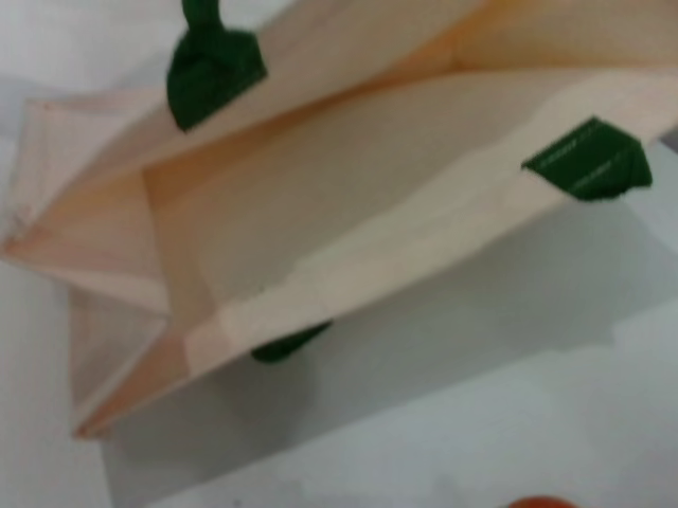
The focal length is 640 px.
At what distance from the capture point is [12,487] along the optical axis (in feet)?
0.812

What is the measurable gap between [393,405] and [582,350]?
0.088 metres

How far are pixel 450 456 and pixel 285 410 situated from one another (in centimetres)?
7.1

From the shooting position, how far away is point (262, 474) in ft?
0.851

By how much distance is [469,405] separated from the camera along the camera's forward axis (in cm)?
27.5

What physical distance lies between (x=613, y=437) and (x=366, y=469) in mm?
102

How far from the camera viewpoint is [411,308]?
304 millimetres

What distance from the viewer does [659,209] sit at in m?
0.346

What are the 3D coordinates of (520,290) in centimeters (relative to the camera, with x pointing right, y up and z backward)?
(8.5, -1.7, -31.2)

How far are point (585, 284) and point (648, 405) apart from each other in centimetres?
6.5

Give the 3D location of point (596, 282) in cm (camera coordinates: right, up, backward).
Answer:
(12.1, -1.3, -31.3)

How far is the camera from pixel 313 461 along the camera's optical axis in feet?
0.861

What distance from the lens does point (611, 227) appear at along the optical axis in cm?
33.7

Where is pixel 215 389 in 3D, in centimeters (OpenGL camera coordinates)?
(-5.6, -5.8, -27.8)

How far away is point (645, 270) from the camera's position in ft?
1.042

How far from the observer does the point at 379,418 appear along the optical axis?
0.272 metres

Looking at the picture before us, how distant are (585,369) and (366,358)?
95mm

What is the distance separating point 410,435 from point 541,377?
0.064 meters
